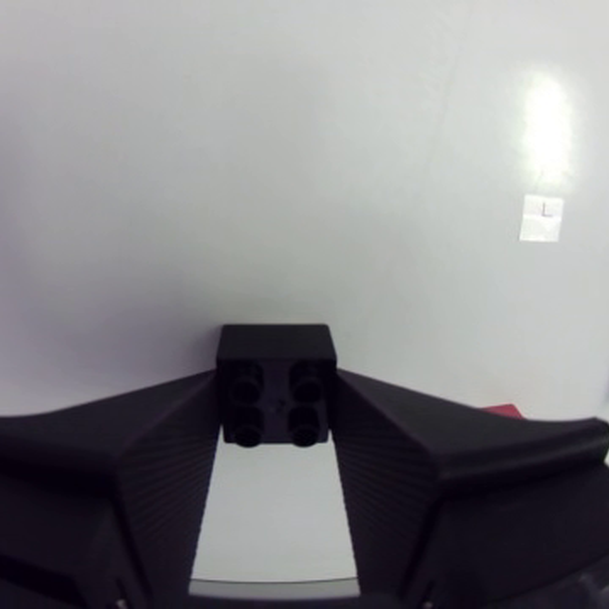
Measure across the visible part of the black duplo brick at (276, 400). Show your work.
Real size ≈ 3.4 cm
Opposite edges: (276, 325), (276, 444)
Size in the image = 444 - 325 = 119 px
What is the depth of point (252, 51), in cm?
8.6
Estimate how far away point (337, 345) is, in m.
0.117
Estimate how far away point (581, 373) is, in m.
0.126
